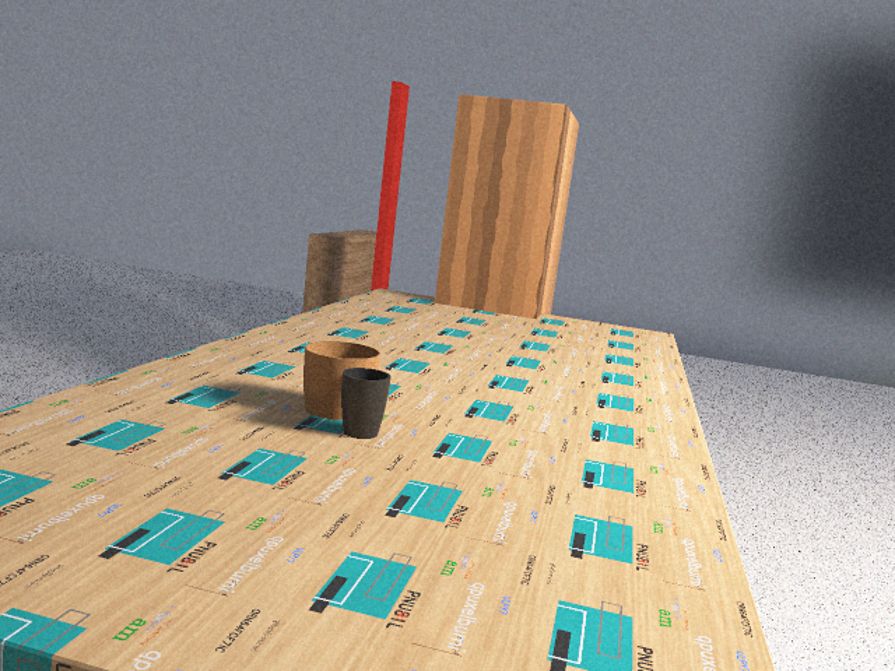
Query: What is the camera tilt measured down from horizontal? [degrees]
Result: 11°
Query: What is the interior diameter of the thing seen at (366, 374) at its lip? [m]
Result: 0.054 m
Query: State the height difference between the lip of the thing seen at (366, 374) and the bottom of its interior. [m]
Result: 0.071 m
